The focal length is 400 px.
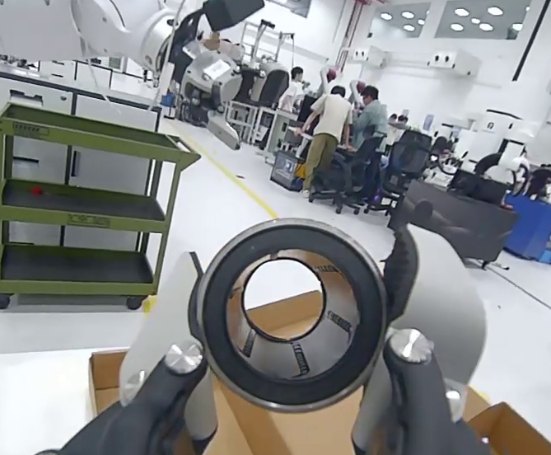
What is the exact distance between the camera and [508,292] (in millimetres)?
2980

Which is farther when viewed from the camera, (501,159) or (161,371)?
(501,159)

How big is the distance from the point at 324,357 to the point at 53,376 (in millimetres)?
614

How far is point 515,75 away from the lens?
209.03 inches

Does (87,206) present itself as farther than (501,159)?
No

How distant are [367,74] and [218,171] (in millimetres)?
3811

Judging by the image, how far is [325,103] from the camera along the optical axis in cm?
368.0

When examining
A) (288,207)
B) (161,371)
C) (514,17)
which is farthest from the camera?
(514,17)

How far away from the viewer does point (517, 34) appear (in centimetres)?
529.1

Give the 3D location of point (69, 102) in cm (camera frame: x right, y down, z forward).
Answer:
(-78.8, -47.4, 151.4)

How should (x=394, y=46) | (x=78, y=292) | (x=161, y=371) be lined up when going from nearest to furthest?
(x=161, y=371)
(x=78, y=292)
(x=394, y=46)

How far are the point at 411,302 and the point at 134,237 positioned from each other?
6.281 ft

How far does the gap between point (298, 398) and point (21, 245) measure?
1.928 metres

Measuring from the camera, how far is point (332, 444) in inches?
18.66

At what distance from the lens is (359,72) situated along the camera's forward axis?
653.0cm

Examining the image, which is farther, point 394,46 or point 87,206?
point 394,46

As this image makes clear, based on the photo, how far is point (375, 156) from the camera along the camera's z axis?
373.1 cm

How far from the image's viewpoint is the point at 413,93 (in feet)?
20.677

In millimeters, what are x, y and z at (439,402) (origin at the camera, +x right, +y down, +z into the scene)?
(32, 34, 74)

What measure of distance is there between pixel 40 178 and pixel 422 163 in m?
3.103

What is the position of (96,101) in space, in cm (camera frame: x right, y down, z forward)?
(-69.3, -48.2, 153.5)

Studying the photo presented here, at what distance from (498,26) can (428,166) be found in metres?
3.417

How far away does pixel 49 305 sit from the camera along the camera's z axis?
5.104ft
